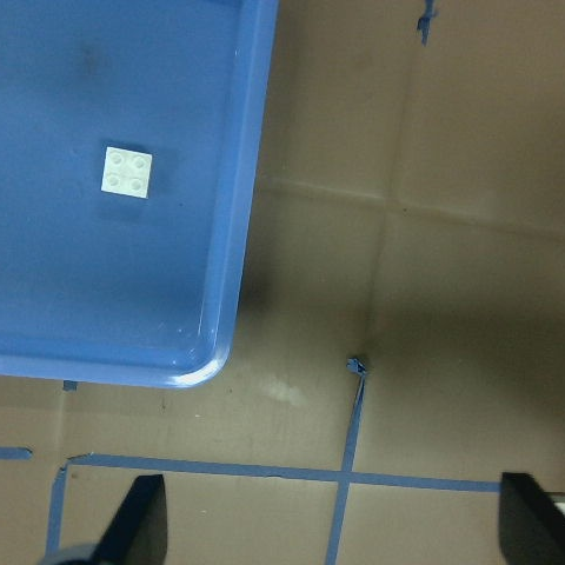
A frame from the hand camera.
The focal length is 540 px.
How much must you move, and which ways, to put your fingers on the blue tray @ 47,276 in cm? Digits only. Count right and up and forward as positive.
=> (-19.7, 3.7, 25.6)
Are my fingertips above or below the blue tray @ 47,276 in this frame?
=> below
